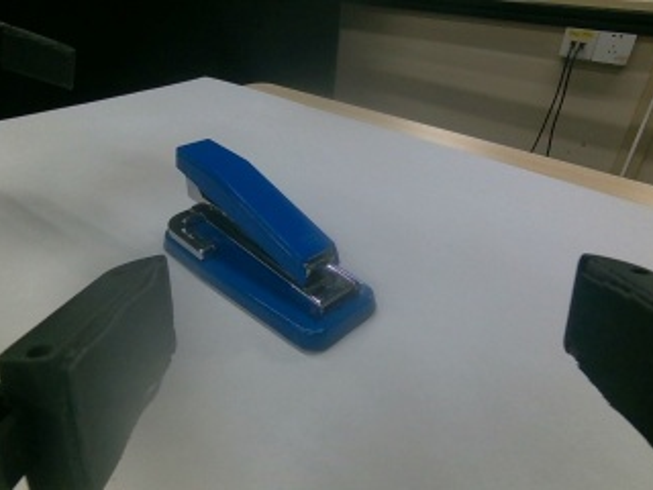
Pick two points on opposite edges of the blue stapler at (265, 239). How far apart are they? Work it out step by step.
Physical span ≈ 5.8 cm
Edge pixels: (220, 290), (295, 207)
Apparent span = √((295 − 220)² + (290 − 207)²) = 112 px
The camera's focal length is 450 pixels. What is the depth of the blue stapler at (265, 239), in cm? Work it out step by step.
Depth = focal length × physical span ÷ apparent span = 450 × 5.8 ÷ 112 = 23.3 cm
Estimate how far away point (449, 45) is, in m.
1.394
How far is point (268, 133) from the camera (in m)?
0.440
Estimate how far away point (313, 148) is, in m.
0.411
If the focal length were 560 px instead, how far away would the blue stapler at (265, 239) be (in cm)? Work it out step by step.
Depth = focal length × physical span ÷ apparent span = 560 × 5.8 ÷ 112 = 29.0 cm
